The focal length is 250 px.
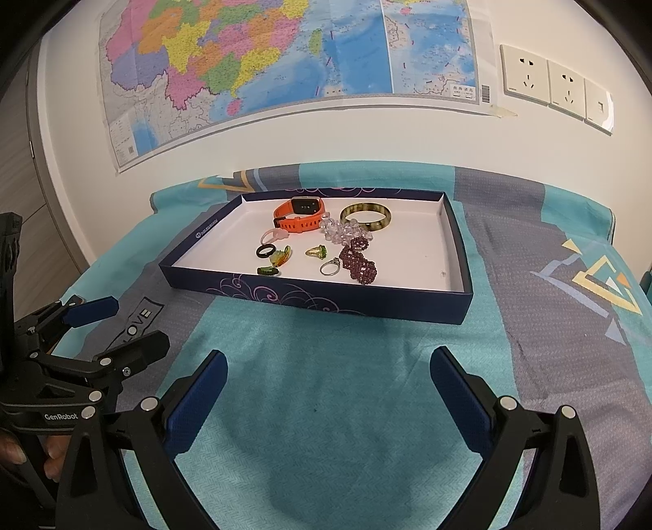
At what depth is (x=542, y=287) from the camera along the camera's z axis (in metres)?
0.172

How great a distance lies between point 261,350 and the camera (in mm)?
175

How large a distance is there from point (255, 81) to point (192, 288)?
36.3cm

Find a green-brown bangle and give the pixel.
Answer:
(367,217)

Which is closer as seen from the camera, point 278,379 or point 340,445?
point 340,445

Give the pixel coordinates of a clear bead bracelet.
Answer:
(340, 233)

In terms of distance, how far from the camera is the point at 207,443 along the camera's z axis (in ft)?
0.393

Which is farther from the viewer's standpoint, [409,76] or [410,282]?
[409,76]

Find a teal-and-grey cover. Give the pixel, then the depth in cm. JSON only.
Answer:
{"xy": [326, 367], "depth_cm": 15.8}

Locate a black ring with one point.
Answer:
(265, 251)

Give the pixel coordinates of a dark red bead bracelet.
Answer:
(359, 263)

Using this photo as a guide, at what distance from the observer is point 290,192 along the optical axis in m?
0.339

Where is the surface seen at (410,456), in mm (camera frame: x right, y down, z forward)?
(45, 94, 105)

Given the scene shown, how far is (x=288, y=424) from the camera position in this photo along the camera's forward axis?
5.13 inches

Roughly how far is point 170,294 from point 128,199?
2.114 ft

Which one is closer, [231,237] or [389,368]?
[389,368]

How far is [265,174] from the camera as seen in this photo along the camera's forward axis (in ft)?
1.362

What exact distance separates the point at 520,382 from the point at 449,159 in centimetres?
34.0

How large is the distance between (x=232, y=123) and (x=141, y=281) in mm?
326

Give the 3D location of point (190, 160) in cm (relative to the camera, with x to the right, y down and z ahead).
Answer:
(-30.8, -27.1, 45.1)

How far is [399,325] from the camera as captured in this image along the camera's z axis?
17.4cm

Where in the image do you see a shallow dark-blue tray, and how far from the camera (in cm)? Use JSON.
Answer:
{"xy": [326, 296], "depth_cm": 18.3}

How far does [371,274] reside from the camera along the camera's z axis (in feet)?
0.686
